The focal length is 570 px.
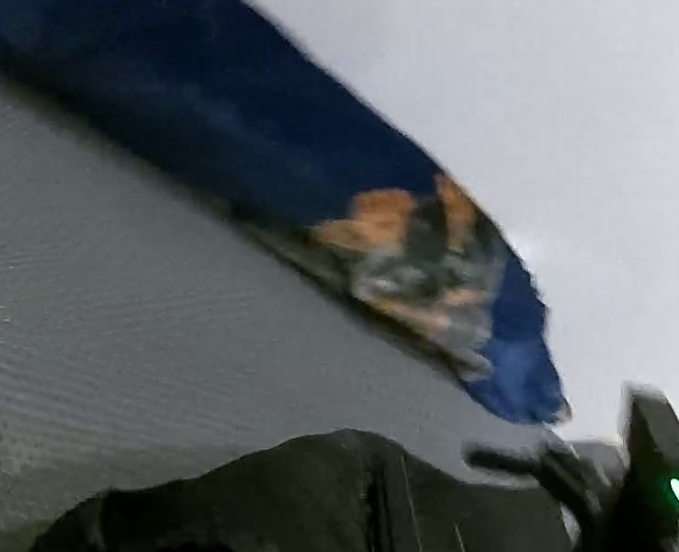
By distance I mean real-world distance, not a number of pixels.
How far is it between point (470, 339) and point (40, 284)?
394 mm

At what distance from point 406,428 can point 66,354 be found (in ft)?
0.970

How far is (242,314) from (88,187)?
0.121 m

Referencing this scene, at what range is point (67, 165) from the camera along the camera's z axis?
10.80 inches

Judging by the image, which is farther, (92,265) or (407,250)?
(407,250)

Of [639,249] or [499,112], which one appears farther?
[639,249]

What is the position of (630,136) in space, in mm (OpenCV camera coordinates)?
(285, -142, 495)

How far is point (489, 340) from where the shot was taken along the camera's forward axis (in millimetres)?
532

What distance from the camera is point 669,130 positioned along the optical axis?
0.494m

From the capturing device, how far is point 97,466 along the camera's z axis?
205 mm

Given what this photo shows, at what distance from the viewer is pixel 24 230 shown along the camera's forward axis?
0.759 feet

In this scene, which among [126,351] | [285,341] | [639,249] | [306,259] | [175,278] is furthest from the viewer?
[639,249]

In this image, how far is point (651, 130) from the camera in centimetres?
49.2

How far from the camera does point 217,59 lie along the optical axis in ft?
0.950

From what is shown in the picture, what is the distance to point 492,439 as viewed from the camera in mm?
605

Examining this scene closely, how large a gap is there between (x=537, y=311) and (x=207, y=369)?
42.2cm

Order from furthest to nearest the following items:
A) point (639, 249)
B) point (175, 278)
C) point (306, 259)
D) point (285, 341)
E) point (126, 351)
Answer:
point (639, 249) → point (306, 259) → point (285, 341) → point (175, 278) → point (126, 351)

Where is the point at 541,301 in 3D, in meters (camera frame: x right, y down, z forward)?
(0.232, 0.027, 0.622)

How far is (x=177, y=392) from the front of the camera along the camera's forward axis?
0.264 metres

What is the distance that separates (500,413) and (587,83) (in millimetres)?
399

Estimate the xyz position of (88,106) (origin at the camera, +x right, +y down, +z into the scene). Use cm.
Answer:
(-13.6, -9.5, 27.9)

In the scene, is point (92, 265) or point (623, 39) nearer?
point (92, 265)

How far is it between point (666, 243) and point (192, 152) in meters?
0.594
